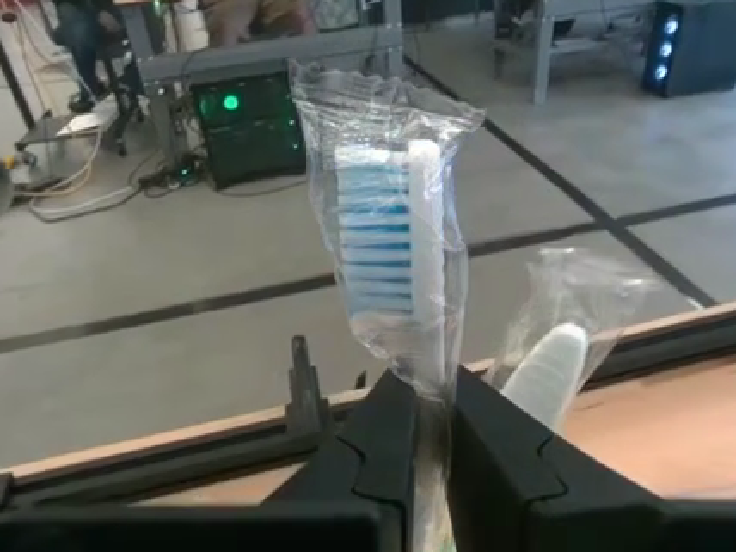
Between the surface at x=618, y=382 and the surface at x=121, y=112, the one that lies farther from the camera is the surface at x=121, y=112.
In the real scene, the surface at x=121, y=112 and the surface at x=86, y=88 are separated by 22 centimetres, point to point.
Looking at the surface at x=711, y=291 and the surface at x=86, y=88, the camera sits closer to the surface at x=711, y=291.
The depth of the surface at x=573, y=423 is 32 centimetres.
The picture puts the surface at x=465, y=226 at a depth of 222 centimetres.
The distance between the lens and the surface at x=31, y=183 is 298 centimetres.
